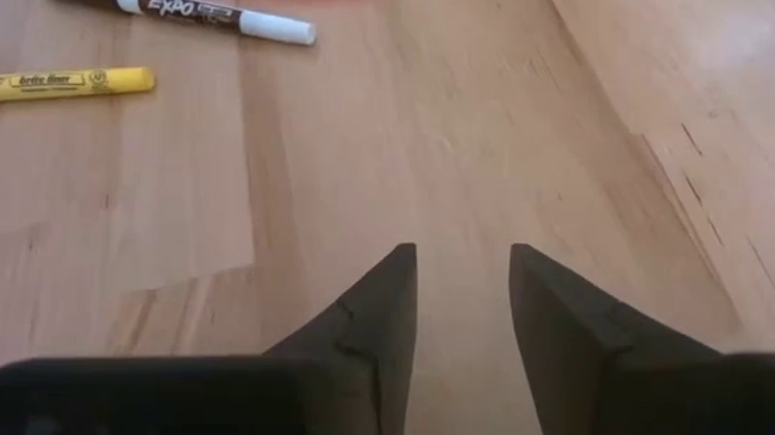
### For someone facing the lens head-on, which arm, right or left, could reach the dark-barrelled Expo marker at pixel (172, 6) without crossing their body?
right

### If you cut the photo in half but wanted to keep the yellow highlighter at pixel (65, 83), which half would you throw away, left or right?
right

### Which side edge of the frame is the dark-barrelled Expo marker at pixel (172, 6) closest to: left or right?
left

